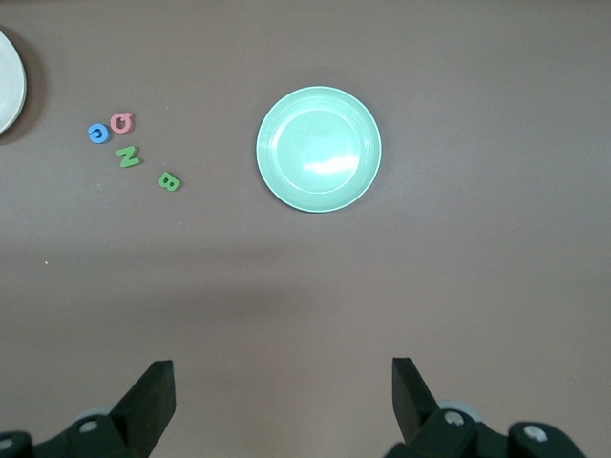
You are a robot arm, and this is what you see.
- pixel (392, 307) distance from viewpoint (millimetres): 622
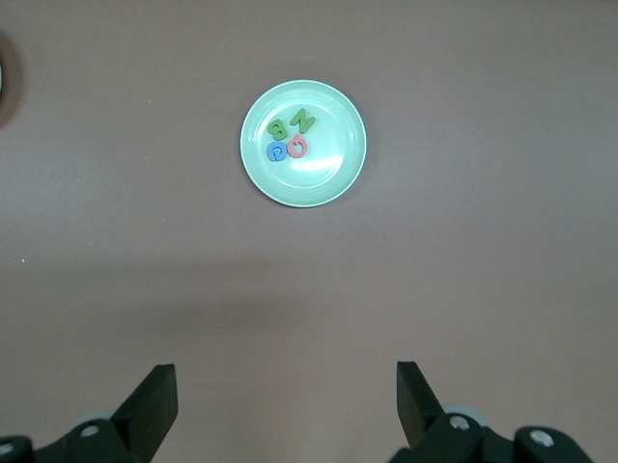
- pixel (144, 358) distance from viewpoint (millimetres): 624
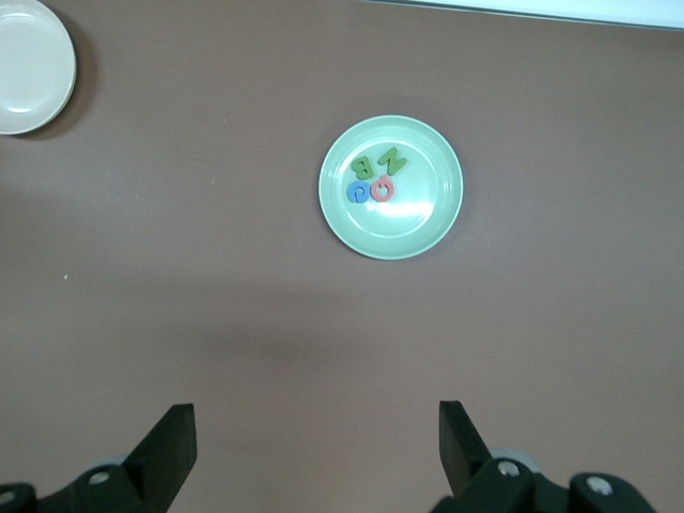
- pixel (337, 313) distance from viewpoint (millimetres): 597
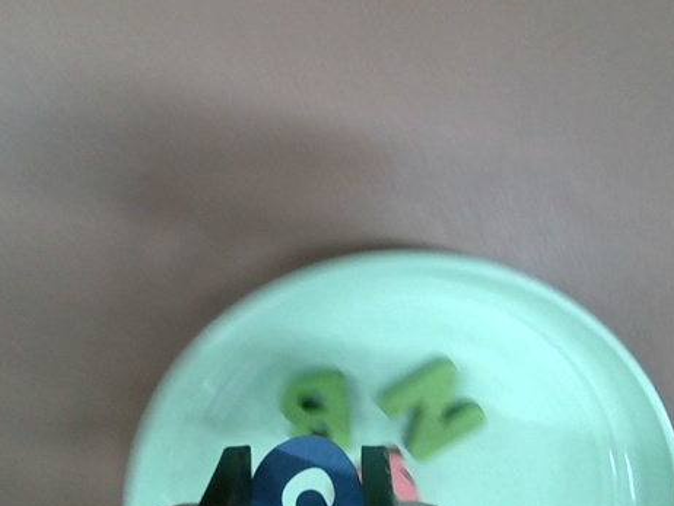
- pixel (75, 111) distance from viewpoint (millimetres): 207
